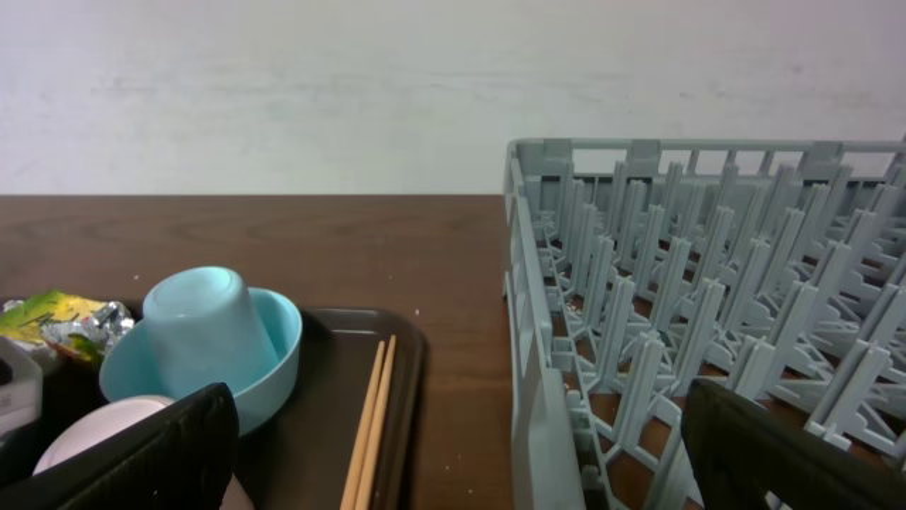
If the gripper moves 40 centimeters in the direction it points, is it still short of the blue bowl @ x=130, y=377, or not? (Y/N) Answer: N
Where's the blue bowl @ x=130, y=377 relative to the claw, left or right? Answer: left
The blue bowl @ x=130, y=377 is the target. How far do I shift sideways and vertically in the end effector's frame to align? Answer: left 20.0 centimeters, then down 11.8 centimeters
